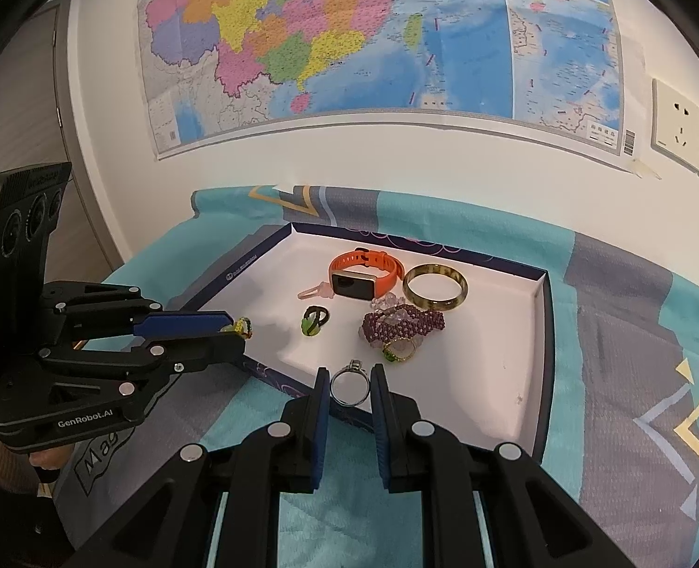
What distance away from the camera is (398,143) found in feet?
1.063

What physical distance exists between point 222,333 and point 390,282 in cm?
16.2

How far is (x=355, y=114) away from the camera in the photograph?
0.326 meters

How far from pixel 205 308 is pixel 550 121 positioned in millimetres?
411

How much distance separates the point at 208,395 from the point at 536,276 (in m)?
0.308

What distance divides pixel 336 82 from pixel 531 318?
35.5cm

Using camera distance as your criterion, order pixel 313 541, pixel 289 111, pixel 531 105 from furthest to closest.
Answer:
pixel 289 111
pixel 531 105
pixel 313 541

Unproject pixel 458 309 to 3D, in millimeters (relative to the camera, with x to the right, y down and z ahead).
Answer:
(96, 21, 239)

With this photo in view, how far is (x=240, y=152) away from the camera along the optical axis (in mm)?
451

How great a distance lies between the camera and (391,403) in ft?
0.296

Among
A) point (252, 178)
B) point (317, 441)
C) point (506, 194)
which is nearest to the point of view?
point (317, 441)

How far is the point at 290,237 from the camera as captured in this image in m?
0.353

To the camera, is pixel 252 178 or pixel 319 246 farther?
pixel 252 178

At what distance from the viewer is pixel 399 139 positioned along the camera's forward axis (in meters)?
0.320

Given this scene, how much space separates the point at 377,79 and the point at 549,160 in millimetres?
220

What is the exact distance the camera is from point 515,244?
0.965 feet

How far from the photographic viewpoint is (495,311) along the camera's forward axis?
0.759 ft

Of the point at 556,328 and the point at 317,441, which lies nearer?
the point at 317,441

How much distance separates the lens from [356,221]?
395 mm

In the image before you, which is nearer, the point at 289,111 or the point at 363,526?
the point at 363,526

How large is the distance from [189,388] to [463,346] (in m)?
0.226

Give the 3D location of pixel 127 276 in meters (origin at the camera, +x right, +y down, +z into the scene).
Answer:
(-0.360, -0.020, 0.363)

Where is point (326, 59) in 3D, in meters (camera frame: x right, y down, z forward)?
(-0.029, -0.296, 0.289)
